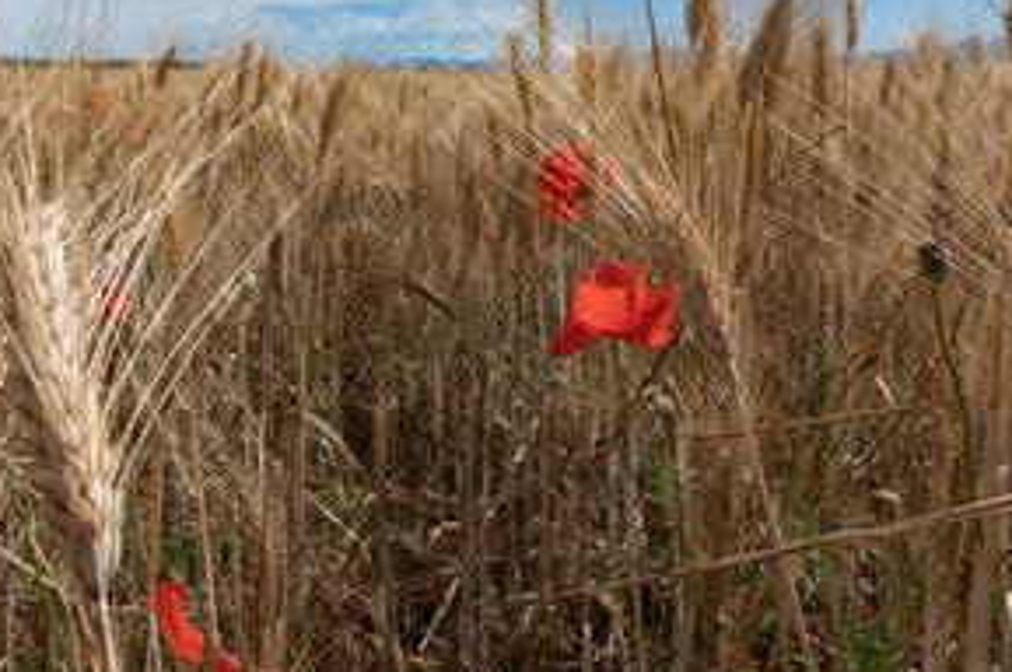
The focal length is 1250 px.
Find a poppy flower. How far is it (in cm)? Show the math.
Location: (618, 309)
Edge pixels: (548, 348), (677, 292)
Apparent size = √((677 - 548)² + (348 - 292)²) = 141 px
True size ≈ 5.1 cm
Depth = focal length · true size / apparent size = 1250 · 5.1 / 141 = 45.2 cm
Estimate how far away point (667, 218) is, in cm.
36.3
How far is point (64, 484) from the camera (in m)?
0.27
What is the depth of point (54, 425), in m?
0.27
